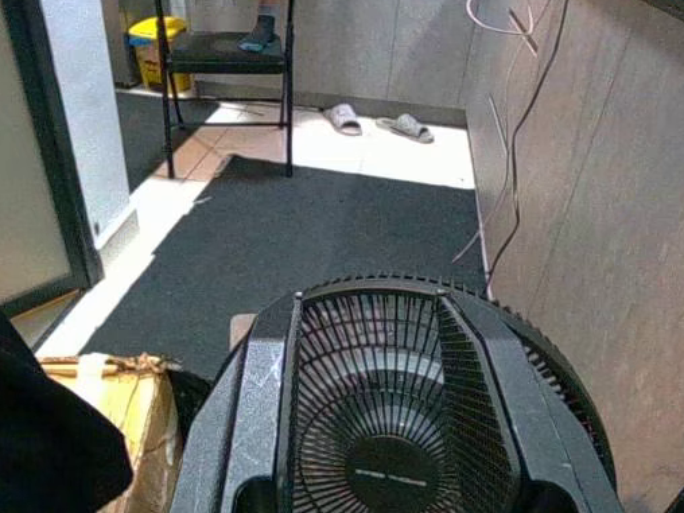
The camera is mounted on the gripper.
Depth reading at pixel <585, 291>? In cm, please.

73 cm

Of the two, pixel <567, 206> and pixel <128, 512>, which is closest to the camera?

pixel <128, 512>

How far does pixel <638, 90> lie from the point of view of this shot? In cm, please.

66 cm

Distance of pixel <352, 361> from the lens? In cm, please.

42 cm

Could you estimate how far pixel <46, 98> is from the camera? In cm, please.

98 cm

Is pixel <578, 34> less than 41 cm from the camera?

nope

